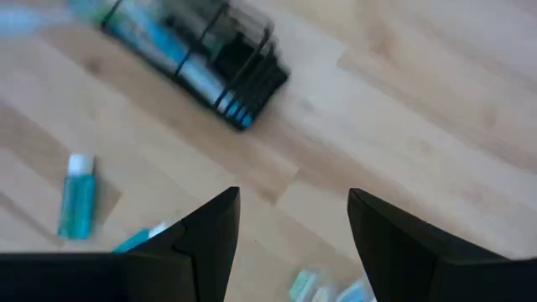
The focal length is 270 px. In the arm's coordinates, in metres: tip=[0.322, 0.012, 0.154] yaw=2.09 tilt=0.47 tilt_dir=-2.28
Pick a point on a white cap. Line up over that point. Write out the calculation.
White cap: pixel (80, 162)
Going straight down, the gripper lands at: (307, 183)
Offset right in the image ≈ -0.241 m
Offset up in the image ≈ 0.022 m
Image right, in the arm's axes = (cos(yaw), sin(yaw)) = (cos(2.09), sin(2.09)) = (-0.496, 0.868)
Image up, in the arm's axes = (-sin(yaw), cos(yaw)) = (-0.868, -0.496)
Move = offset right * image right + offset up * image up = -0.241 * (-0.496, 0.868) + 0.022 * (-0.868, -0.496) = (0.100, -0.220) m
New position = tip + move = (0.322, 0.012) + (0.100, -0.220) = (0.422, -0.208) m
Distance to move = sqrt(0.100^2 + (-0.220)^2) = 0.242 m
Lined up already (within 0.02 m)? 0.242 >= 0.02, so no
